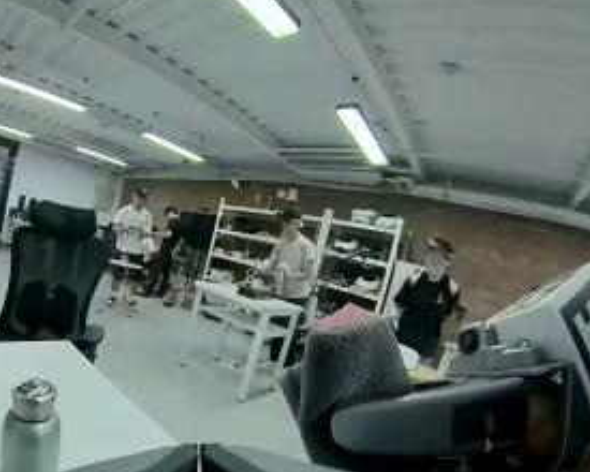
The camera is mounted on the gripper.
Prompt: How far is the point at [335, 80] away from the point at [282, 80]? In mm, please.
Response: about 551 millimetres

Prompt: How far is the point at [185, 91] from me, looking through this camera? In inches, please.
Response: about 131 inches

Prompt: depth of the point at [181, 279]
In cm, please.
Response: about 504 centimetres

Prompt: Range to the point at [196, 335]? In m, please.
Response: about 3.60 metres

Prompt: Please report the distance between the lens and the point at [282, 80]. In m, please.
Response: about 3.31 metres

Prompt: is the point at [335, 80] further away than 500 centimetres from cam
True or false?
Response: false

